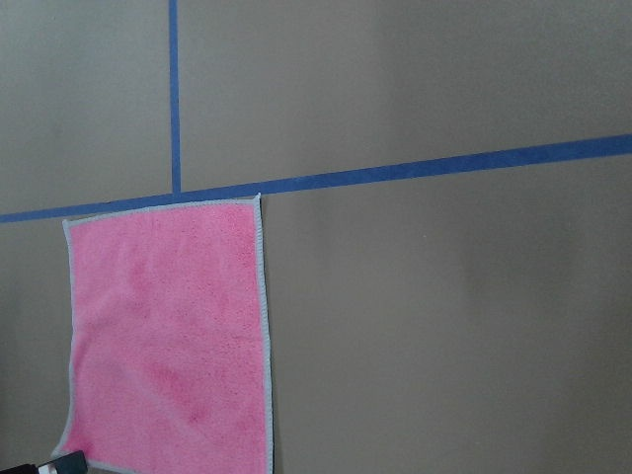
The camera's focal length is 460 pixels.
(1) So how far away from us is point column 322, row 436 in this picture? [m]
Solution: about 0.317 metres
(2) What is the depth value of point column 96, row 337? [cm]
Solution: about 44.0 centimetres
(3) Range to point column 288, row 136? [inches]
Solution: about 13.4 inches
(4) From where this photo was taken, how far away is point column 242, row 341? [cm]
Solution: about 35.1 centimetres
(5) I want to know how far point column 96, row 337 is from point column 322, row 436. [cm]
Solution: about 25.3 centimetres
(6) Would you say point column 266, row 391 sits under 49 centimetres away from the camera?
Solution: yep
